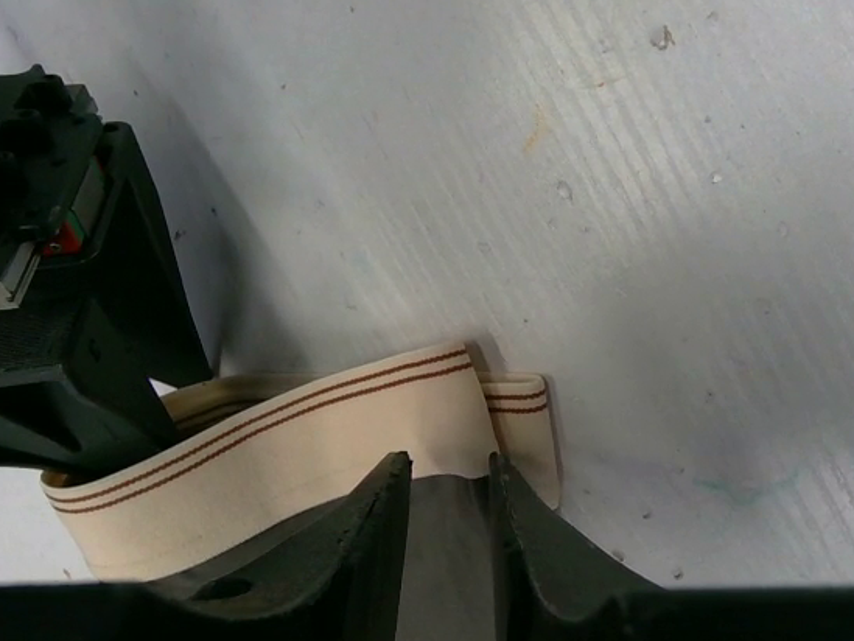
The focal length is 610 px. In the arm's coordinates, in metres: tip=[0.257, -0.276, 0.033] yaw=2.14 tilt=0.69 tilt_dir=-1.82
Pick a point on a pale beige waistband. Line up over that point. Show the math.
Pale beige waistband: at (290, 434)
Spot straight below the gripper: (477, 441)
Gap right in the image ≈ -0.047 m
Gap up in the image ≈ -0.002 m
Image right, in the arm's axes = (cos(yaw), sin(yaw)) = (cos(2.14), sin(2.14)) = (-0.539, 0.842)
Image up, in the arm's axes = (-sin(yaw), cos(yaw)) = (-0.842, -0.539)
Move = gap right × image right + gap up × image up = -0.047 × (-0.539, 0.842) + (-0.002) × (-0.842, -0.539) = (0.027, -0.038) m
Target = tip + move = (0.257, -0.276) + (0.027, -0.038) = (0.284, -0.314) m
Distance to move = √(0.027² + (-0.038)²) = 0.047 m
Lined up before the move (within 0.02 m)? 0.047 ≥ 0.02, so no
